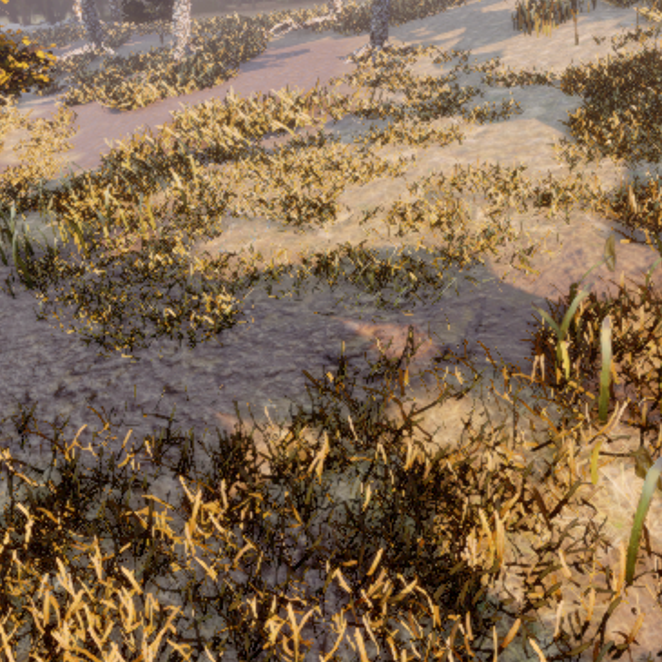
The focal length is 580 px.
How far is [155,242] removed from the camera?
10417 millimetres

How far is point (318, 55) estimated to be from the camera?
28626mm

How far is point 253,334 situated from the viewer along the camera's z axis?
305 inches

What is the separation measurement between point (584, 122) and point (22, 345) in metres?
11.1

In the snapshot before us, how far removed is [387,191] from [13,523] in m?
8.56

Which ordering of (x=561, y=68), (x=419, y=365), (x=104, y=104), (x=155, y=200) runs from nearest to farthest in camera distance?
(x=419, y=365), (x=155, y=200), (x=561, y=68), (x=104, y=104)

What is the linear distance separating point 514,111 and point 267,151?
6241 mm

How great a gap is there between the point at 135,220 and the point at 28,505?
736cm

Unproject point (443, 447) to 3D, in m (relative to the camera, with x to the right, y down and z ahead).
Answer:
(0.98, 1.02, 5.72)

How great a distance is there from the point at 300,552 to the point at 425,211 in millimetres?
6421

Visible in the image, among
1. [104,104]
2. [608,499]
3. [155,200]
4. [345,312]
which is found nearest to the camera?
[608,499]

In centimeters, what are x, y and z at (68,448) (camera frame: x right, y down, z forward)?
(-272, 120, 586)

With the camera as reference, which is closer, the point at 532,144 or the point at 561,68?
the point at 532,144

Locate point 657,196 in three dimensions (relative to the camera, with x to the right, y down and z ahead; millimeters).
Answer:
(4403, -1907, 8514)

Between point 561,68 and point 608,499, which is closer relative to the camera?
point 608,499

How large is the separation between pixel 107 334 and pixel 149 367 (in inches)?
43.5

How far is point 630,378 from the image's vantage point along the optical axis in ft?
19.7

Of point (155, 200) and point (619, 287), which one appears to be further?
point (155, 200)

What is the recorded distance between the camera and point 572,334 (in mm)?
6731

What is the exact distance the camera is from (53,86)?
33.1 meters

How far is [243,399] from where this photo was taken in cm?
664

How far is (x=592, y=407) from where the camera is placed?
539 cm

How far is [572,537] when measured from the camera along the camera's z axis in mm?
4630
